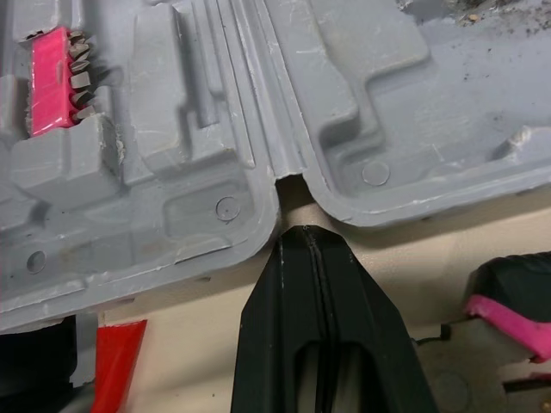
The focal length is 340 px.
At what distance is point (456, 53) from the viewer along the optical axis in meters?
0.108

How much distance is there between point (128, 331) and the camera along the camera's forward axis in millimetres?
104

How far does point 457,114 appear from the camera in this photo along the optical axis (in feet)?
0.331

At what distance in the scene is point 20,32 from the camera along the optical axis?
14.4 centimetres

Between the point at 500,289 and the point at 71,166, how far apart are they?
13.0 centimetres

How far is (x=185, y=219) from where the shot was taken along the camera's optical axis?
0.109 meters

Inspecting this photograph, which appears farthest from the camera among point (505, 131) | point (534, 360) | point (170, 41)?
point (170, 41)

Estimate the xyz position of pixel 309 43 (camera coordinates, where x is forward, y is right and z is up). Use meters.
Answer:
(0.101, 0.010, 0.050)

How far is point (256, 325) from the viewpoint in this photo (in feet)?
0.208

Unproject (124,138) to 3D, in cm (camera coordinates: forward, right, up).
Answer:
(12.1, -5.4, 2.5)

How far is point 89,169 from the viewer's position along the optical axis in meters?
0.109

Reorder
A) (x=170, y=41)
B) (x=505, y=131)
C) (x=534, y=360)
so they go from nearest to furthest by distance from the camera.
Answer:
(x=534, y=360)
(x=505, y=131)
(x=170, y=41)

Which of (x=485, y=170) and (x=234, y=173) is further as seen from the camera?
(x=234, y=173)

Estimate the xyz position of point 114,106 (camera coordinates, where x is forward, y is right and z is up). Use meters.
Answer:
(0.126, -0.060, 0.038)

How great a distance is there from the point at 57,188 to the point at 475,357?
132mm

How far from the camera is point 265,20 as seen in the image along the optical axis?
0.348ft

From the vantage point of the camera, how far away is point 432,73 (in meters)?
0.107

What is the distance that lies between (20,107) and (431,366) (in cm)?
16.8

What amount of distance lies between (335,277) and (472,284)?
0.151 feet

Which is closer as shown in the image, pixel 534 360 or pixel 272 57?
pixel 534 360

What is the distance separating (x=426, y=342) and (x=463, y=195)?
38 millimetres

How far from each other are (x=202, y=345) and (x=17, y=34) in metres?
0.151

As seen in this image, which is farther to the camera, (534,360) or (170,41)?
(170,41)
